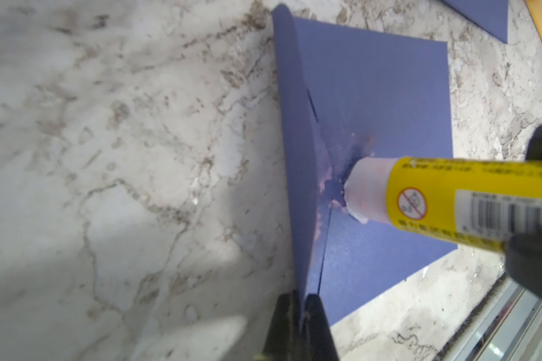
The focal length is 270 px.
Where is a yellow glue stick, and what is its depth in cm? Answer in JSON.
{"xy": [471, 202], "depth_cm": 6.6}
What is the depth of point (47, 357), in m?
0.063
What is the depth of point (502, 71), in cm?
18.6
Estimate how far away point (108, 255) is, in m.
0.070
